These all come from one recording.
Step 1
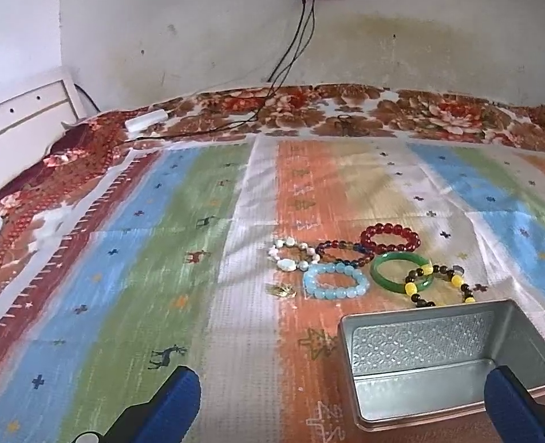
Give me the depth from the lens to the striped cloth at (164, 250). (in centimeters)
45 centimeters.
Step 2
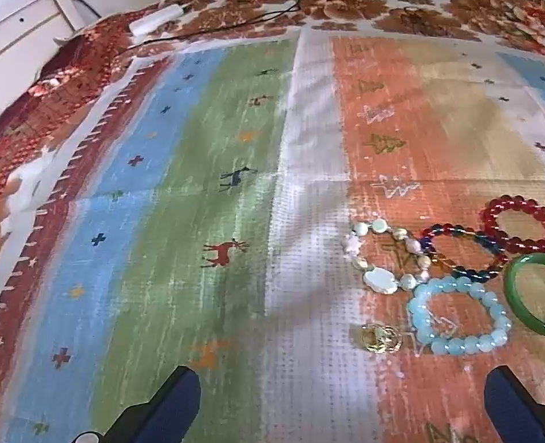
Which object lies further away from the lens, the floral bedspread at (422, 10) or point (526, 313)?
The floral bedspread at (422, 10).
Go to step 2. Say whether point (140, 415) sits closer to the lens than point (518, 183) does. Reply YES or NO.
YES.
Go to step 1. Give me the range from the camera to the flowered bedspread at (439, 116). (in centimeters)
99 centimeters.
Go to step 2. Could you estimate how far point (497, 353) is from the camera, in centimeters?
18 centimeters.
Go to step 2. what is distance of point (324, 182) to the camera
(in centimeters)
31 centimeters.
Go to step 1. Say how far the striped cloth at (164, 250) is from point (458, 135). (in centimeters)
88 centimeters.
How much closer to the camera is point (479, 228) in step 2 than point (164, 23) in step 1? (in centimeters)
82 centimeters.
